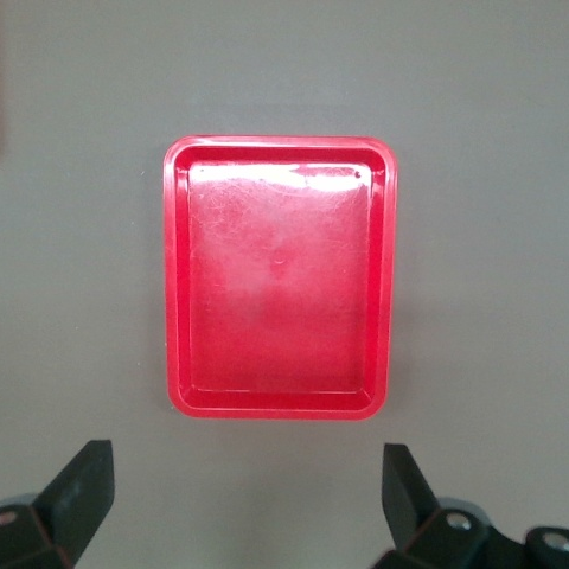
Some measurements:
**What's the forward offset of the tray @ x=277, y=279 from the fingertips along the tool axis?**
That'd be 40.3 cm.

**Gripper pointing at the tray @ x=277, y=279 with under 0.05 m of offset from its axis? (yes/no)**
Yes

